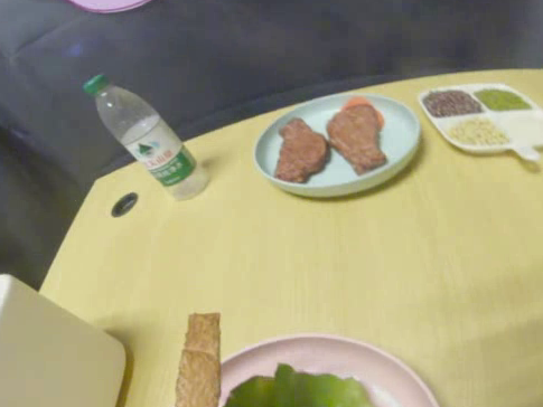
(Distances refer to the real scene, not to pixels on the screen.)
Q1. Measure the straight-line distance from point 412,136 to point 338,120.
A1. roughly 10.3 cm

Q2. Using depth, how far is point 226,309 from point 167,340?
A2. roughly 6.9 cm

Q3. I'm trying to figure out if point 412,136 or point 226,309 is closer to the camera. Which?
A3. point 226,309

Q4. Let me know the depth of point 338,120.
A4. roughly 46.5 cm

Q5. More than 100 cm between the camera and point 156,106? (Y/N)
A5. N

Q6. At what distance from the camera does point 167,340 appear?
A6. roughly 31.9 cm

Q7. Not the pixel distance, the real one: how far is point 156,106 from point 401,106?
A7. roughly 45.5 cm

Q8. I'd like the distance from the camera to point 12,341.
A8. roughly 20.2 cm

